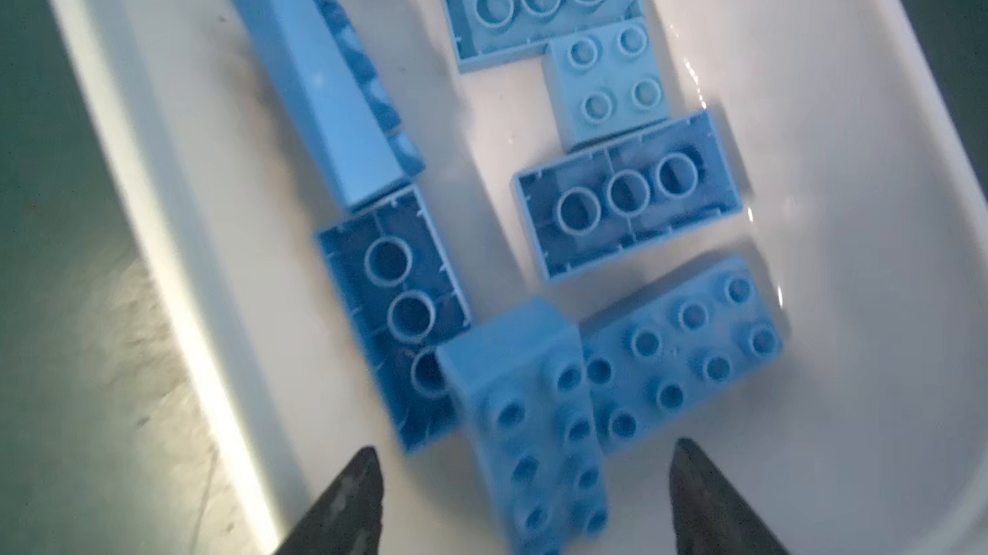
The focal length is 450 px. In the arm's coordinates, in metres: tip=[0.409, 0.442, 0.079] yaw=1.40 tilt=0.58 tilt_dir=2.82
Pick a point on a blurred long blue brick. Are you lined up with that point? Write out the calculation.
Blurred long blue brick: at (518, 384)
Spot straight below the gripper: (494, 392)
Offset right in the picture ≈ 0.003 m
Offset up in the picture ≈ 0.014 m
Picture right, in the arm's axes = (cos(yaw), sin(yaw)) = (cos(1.40), sin(1.40)) = (0.170, 0.985)
Picture up, in the arm's axes = (-sin(yaw), cos(yaw)) = (-0.985, 0.170)
Move = offset right × picture right + offset up × picture up = 0.003 × (0.170, 0.985) + 0.014 × (-0.985, 0.170) = (-0.013, 0.005) m
Target = tip + move = (0.409, 0.442) + (-0.013, 0.005) = (0.396, 0.447) m
Distance to move = √((-0.013)² + 0.005²) = 0.014 m
Lined up (within 0.02 m)? 0.014 < 0.02, so yes
